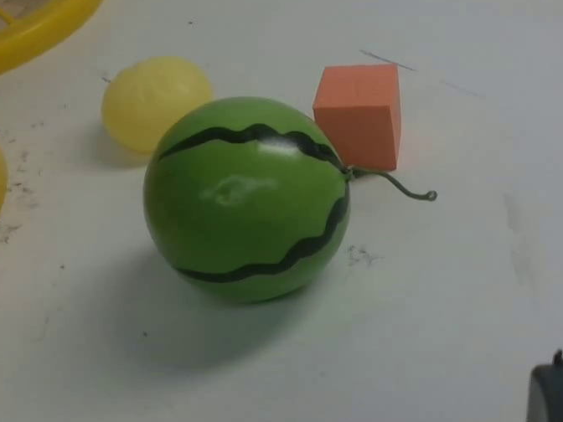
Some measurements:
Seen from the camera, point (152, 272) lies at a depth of 0.33 meters.
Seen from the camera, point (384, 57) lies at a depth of 0.43 meters.
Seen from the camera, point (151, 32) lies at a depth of 0.50 meters.
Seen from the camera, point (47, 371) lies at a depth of 0.30 meters.
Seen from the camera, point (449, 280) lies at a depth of 0.30 meters.
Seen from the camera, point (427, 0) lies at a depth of 0.47 meters.
